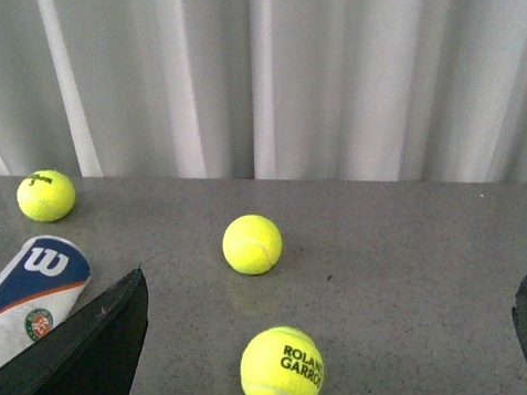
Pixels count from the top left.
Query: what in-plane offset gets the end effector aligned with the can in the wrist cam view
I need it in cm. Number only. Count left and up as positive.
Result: 24.3, -21.9
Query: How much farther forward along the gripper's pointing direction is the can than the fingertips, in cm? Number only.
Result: 22.6
